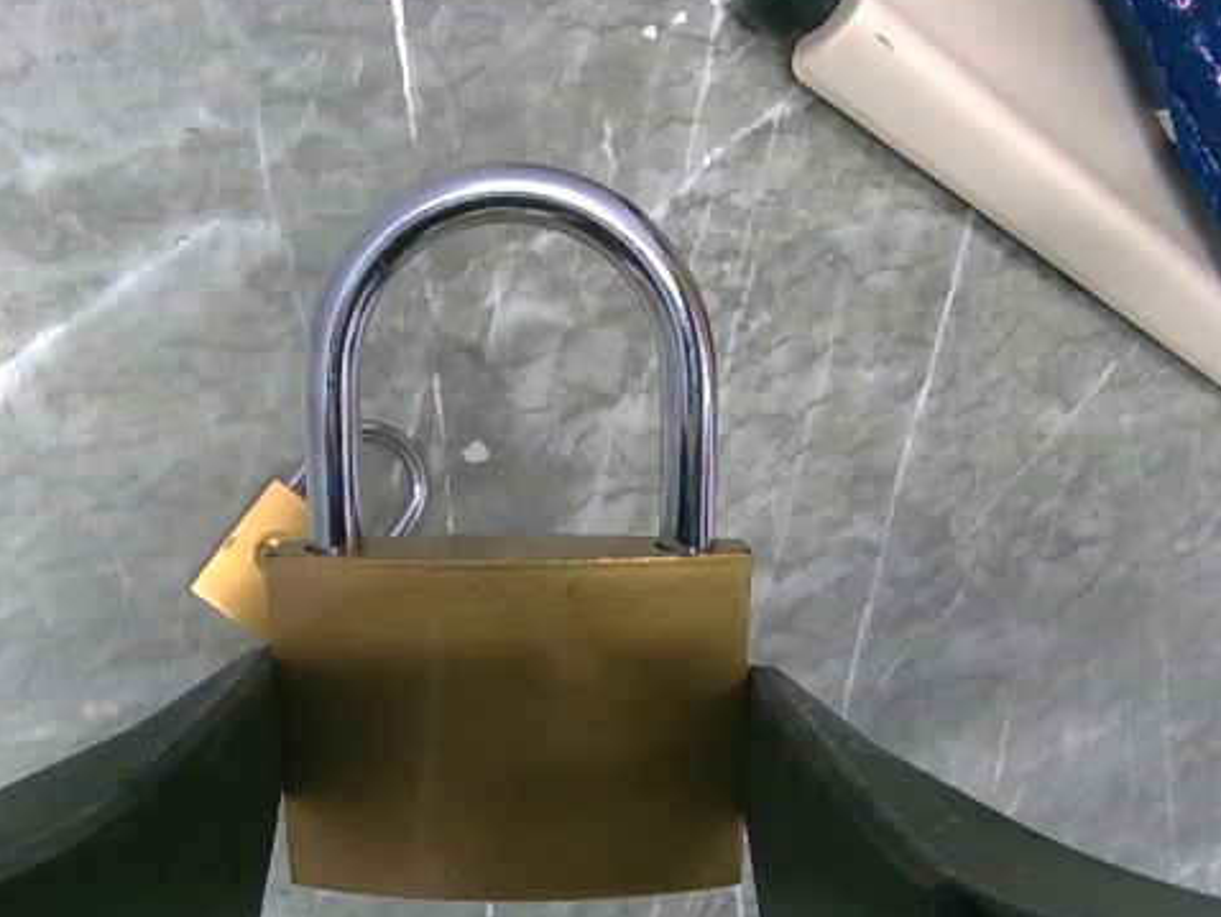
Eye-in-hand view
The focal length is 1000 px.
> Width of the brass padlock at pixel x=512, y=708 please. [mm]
55 mm
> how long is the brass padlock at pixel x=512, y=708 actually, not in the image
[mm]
99 mm
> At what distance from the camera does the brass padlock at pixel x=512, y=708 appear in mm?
135 mm
